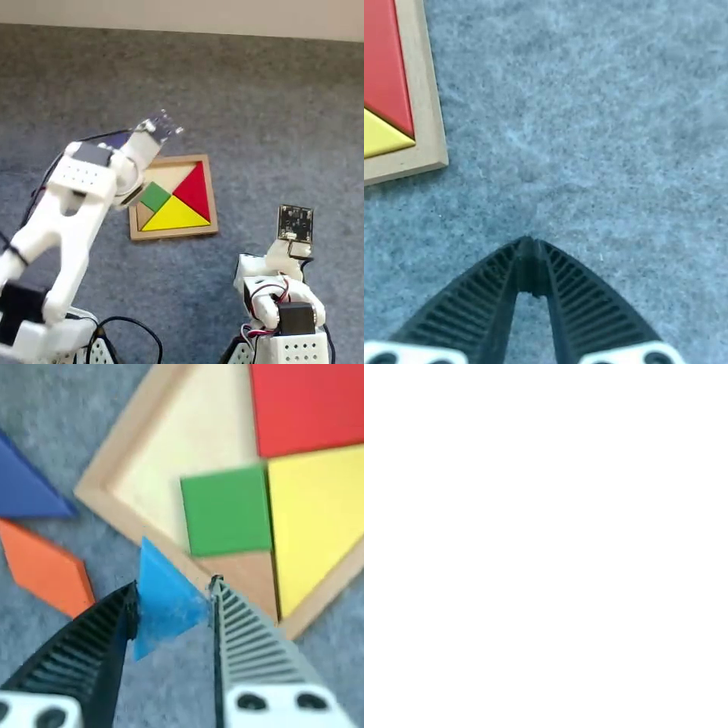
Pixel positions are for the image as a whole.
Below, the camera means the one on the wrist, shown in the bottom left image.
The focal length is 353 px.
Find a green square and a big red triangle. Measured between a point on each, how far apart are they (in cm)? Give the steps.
Green square: pixel (227, 510), depth ≈ 15.3 cm
Big red triangle: pixel (318, 399), depth ≈ 14.0 cm
Offset in the image plane ≈ 5.4 cm
Depth offset = 15.3 - 14.0 = 1.3 cm
Straight-line distance = sqrt(offset in the image plane^2 + depth offset^2) = sqrt(5.4^2 + 1.3^2) = 5.6 cm
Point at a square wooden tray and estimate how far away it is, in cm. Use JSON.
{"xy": [123, 431], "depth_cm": 15.6}
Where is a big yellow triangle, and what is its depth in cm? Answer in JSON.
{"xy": [338, 504], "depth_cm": 14.5}
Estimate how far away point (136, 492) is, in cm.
16.7
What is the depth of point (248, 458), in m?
0.155
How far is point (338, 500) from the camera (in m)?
0.144
